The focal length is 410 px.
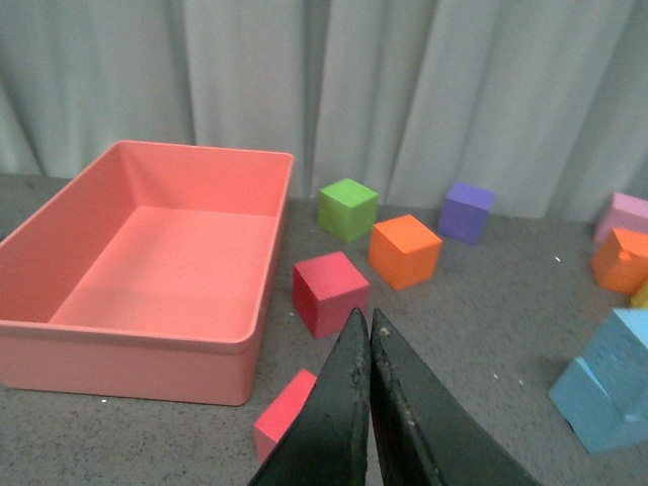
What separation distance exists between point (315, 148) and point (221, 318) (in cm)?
29.6

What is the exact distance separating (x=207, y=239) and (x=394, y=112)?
324 mm

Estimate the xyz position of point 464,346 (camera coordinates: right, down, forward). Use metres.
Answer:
(0.152, 0.106, 0.436)

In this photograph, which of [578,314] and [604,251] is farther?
[604,251]

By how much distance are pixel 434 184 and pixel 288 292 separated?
0.308 m

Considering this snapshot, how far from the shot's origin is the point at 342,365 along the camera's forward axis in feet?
0.250

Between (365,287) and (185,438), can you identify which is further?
(365,287)

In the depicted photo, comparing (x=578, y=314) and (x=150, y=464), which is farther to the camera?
(x=578, y=314)

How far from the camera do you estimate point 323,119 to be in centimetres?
57.6

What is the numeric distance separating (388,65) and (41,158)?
1.888ft

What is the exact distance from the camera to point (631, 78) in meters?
0.547

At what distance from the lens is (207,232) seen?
0.564 metres

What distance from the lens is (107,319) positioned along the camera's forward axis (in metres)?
0.426

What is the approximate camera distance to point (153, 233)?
552 millimetres

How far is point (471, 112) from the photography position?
1.867ft

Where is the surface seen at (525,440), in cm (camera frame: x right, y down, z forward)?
(17.9, 17.0, 35.4)

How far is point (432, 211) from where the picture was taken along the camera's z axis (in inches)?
25.95

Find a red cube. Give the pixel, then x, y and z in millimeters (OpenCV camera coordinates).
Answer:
[282,417], at (-29, 122, 291)
